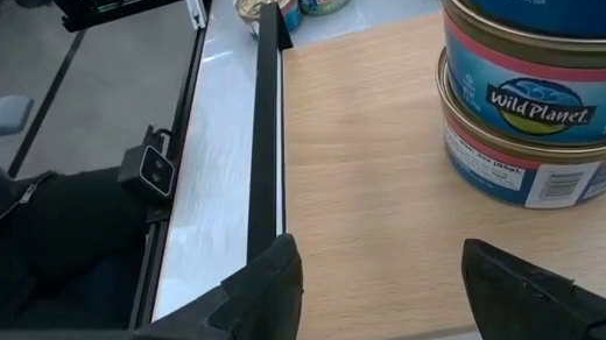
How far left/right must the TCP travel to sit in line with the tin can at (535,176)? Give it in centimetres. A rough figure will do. right 6
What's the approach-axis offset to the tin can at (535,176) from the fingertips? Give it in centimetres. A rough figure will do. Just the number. 3
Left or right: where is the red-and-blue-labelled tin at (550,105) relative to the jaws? right
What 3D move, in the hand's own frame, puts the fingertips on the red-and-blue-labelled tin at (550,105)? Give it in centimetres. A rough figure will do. right 5 / up 4 / forward 2
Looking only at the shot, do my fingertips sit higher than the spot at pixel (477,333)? yes
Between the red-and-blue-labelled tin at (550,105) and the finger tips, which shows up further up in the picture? the red-and-blue-labelled tin at (550,105)
